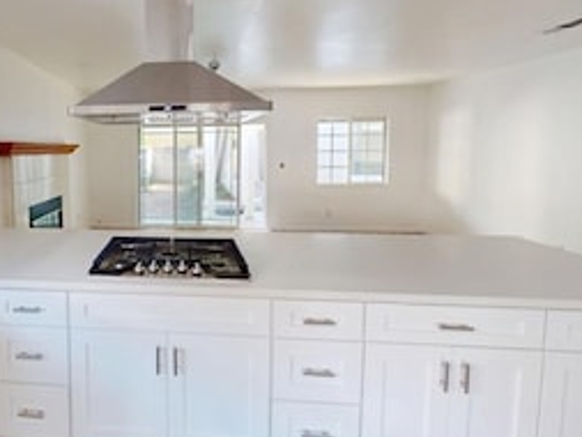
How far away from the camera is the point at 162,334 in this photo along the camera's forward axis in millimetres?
1841

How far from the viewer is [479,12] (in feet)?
11.2

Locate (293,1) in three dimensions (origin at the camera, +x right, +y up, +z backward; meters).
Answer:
(-0.04, 1.36, -2.72)

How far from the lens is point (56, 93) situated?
477cm

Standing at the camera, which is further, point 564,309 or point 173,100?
point 564,309

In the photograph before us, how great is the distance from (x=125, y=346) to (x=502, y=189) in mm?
5484

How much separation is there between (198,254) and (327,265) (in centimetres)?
60

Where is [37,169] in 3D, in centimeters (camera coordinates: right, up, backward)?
(-273, 51, -407)

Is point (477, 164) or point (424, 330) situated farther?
point (477, 164)

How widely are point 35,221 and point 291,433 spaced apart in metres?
3.32

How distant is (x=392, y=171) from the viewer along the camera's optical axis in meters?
7.65

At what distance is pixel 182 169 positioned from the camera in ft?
22.2

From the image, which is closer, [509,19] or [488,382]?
[488,382]

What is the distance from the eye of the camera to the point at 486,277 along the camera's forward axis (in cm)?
225

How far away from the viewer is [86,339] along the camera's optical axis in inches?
70.3

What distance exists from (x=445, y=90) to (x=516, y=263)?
5.27 metres

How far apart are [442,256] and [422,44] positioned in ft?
8.47

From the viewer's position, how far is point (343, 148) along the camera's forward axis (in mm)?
7493

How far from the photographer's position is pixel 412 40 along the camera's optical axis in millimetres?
4164

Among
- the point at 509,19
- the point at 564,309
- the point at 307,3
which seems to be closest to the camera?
the point at 564,309

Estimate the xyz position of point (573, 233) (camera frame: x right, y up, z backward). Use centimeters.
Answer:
(247, -6, -537)

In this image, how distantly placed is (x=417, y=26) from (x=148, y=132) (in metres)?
4.33

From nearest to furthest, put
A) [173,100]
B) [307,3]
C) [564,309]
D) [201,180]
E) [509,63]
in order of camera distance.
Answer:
[173,100]
[564,309]
[307,3]
[509,63]
[201,180]
